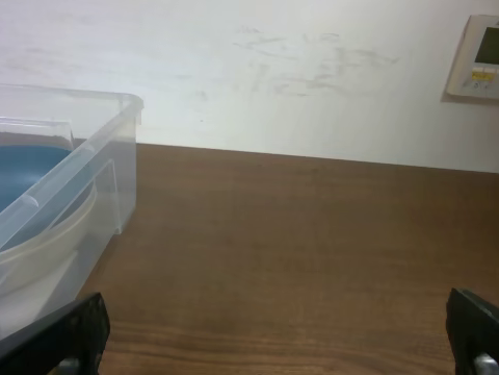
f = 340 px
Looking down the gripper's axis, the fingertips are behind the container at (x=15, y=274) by 3.3 in.
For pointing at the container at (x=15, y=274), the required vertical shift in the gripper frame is down.
